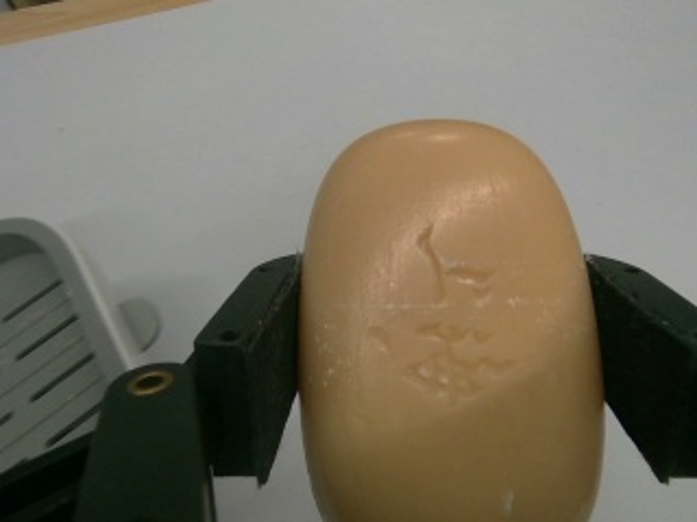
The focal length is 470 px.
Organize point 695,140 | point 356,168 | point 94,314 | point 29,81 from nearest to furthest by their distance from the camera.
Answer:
point 356,168 → point 94,314 → point 695,140 → point 29,81

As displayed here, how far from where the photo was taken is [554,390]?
0.07 m

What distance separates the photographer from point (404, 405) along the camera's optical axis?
73mm

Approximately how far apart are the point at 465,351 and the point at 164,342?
161 mm

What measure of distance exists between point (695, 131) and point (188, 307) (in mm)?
298

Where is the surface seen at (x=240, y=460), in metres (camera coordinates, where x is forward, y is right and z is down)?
(0.071, -0.016, 0.029)

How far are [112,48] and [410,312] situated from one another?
0.31 meters

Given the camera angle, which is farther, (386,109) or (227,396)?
(386,109)

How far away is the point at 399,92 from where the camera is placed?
284 millimetres

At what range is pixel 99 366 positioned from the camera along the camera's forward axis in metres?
0.15

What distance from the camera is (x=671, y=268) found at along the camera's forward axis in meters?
0.21

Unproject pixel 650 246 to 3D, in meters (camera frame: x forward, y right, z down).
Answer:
(0.221, 0.150, -0.007)

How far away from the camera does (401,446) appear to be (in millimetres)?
72

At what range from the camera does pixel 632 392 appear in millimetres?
75

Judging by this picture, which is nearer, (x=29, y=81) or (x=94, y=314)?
(x=94, y=314)

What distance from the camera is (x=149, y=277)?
22.0cm

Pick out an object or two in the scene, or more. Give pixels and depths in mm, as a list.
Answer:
- grey slotted dish (7,336): 167 mm

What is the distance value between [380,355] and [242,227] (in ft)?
0.56
